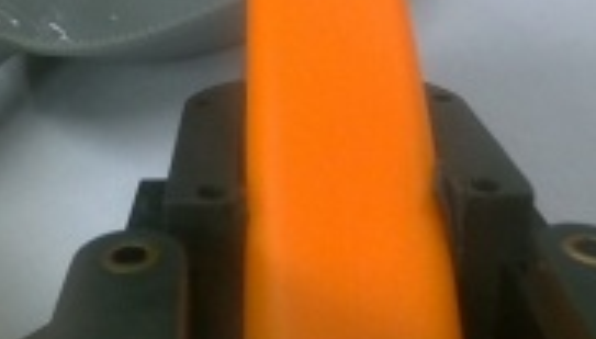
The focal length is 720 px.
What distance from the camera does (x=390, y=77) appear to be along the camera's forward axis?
86 millimetres

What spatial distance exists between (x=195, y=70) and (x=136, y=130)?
26mm

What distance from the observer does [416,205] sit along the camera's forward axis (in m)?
0.08

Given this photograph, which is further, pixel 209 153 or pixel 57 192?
pixel 57 192

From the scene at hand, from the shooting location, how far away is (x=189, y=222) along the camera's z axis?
77 millimetres

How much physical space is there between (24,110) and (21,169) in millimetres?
27

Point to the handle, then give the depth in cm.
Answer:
[330,116], 8.5 cm

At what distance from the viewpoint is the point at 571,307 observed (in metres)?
0.06

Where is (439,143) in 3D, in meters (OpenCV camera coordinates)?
(0.017, -0.003, 0.089)

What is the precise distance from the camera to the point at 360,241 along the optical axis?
0.08 metres

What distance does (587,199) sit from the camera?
0.16 meters

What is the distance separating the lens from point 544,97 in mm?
173

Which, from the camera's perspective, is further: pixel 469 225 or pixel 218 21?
pixel 218 21

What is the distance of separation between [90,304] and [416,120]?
0.141 ft

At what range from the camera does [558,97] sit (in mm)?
171

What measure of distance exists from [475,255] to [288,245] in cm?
2.0

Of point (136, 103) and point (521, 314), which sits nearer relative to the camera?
point (521, 314)

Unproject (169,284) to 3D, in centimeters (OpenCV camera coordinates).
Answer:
(-1.2, 1.0, 6.6)
